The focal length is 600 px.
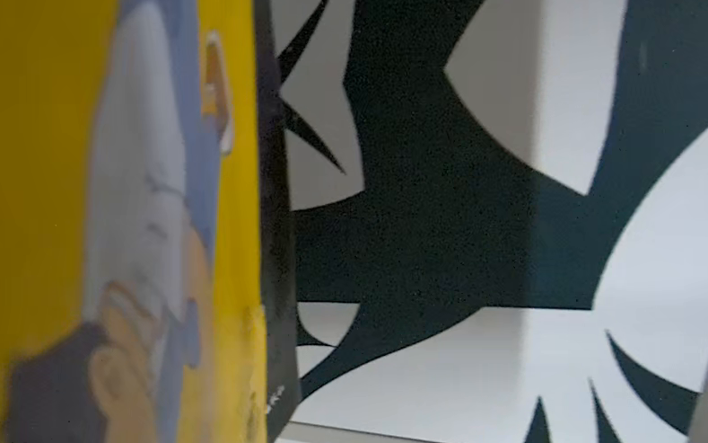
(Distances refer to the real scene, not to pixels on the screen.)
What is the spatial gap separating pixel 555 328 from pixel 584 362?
2.3 cm

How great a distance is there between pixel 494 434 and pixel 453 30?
0.21 metres

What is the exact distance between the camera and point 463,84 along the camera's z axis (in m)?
0.33

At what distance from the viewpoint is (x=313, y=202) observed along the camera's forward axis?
359 millimetres

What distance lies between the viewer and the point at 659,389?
36.8 cm

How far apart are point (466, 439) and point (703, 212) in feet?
0.53

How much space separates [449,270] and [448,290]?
0.037 ft

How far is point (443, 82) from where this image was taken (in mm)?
328

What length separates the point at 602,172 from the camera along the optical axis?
1.091ft

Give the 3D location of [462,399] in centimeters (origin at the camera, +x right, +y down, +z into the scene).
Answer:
(6.0, 10.0, 39.1)

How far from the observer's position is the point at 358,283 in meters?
0.37

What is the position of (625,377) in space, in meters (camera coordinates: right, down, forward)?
(0.129, 0.078, 0.368)

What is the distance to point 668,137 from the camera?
324 millimetres

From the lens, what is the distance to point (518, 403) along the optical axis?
0.39 meters

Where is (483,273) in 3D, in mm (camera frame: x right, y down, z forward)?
(61, 28, 360)

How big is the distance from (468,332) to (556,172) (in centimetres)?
8.9

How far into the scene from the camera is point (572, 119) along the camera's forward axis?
0.33 meters
